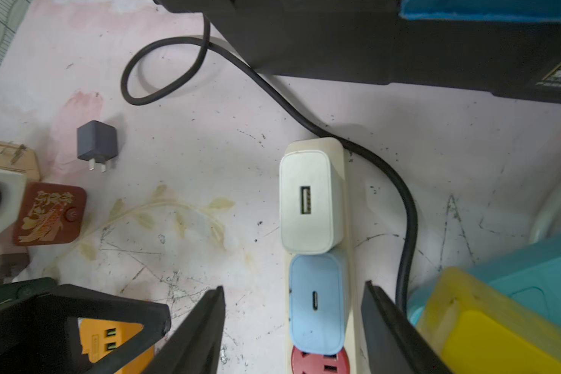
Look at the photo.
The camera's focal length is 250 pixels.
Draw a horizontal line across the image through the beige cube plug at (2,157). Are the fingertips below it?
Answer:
Yes.
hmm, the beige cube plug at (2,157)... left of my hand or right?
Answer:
Left.
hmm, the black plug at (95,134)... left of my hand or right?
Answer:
Left.
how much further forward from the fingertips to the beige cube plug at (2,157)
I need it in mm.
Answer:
200 millimetres.
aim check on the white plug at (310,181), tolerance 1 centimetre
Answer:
No.
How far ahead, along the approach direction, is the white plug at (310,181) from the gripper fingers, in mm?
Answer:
43 millimetres.
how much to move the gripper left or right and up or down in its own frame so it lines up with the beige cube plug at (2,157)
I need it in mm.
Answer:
339 millimetres to the left / 46 millimetres down.
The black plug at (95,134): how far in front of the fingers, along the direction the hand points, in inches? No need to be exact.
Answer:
7 inches.
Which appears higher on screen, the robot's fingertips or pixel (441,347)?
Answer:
The robot's fingertips.
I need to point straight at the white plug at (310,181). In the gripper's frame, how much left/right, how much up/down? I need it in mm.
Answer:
9 millimetres to the right / 23 millimetres up.
